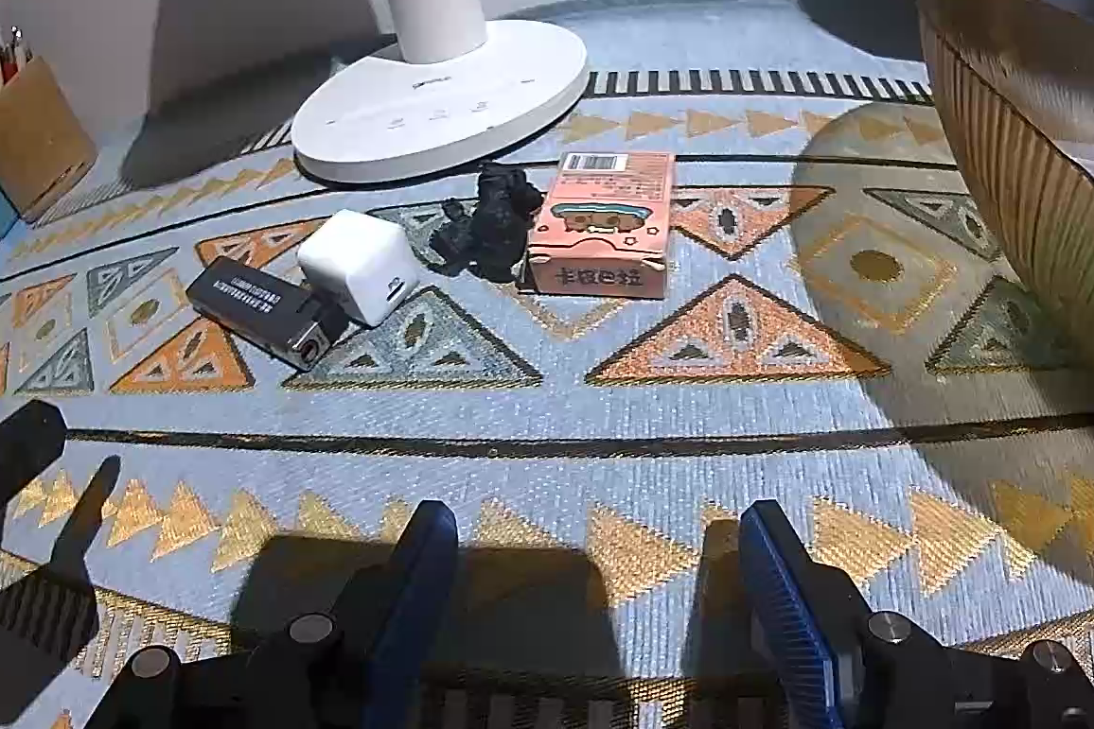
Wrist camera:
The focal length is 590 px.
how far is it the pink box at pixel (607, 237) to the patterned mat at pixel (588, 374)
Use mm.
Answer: Best guess: 40 mm.
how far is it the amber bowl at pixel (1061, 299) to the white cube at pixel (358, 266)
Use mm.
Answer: Best guess: 191 mm.
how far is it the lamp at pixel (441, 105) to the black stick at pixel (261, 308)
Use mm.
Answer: Best guess: 126 mm.
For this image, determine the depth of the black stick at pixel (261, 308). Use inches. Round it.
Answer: That's 7 in.
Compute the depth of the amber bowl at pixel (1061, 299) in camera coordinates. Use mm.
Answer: Approximately 105 mm.
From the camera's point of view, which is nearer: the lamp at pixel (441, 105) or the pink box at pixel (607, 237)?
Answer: It's the pink box.
